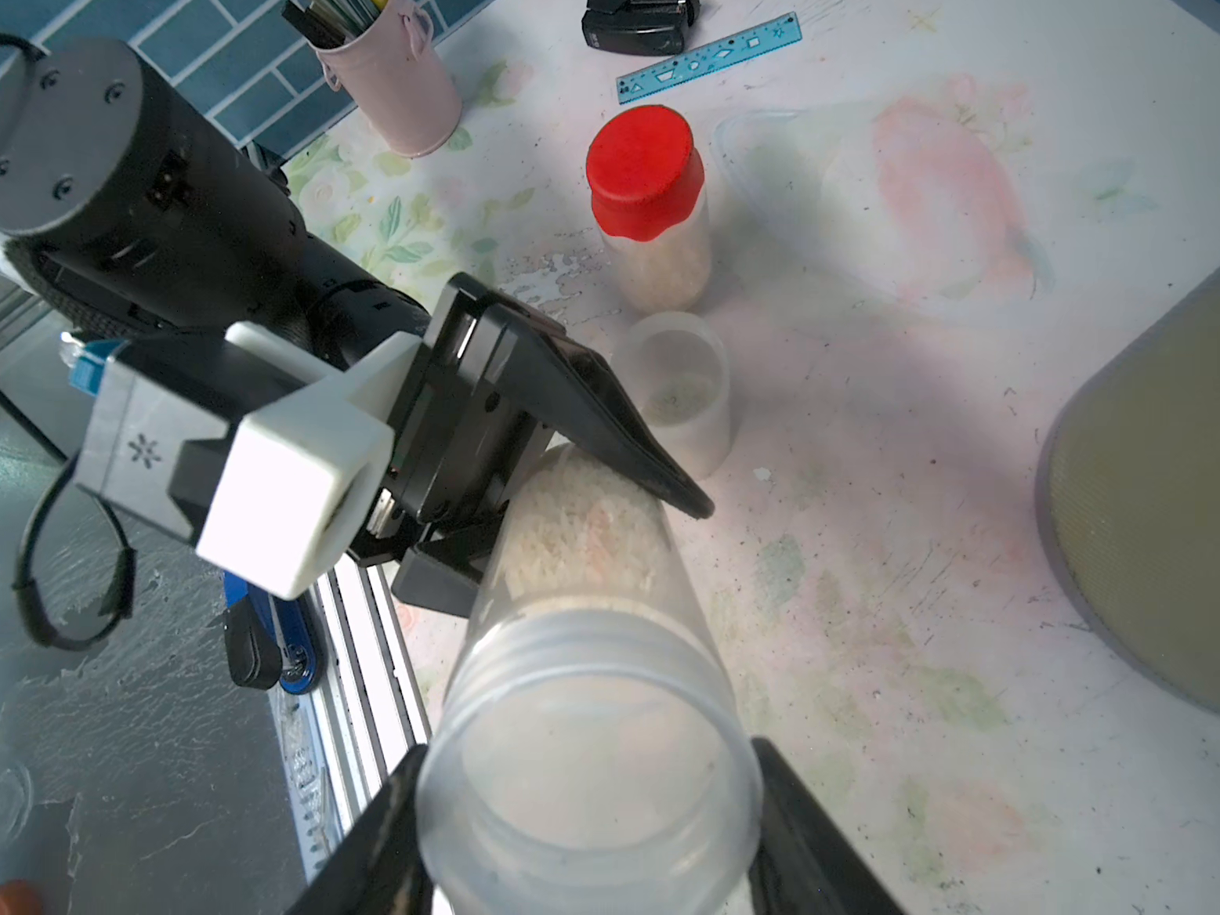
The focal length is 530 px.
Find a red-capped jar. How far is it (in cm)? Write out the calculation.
Location: (643, 168)
Edge pixels: (596, 219), (705, 200)
Apparent size = sqrt((705 - 596)^2 + (219 - 200)^2) = 111 px
Physical size ≈ 6.9 cm
Distance = focal length * physical size / apparent size = 530 * 6.9 / 111 = 32.9 cm
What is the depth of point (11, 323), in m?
0.693
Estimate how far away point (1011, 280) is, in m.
0.363
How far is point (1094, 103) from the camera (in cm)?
37.7
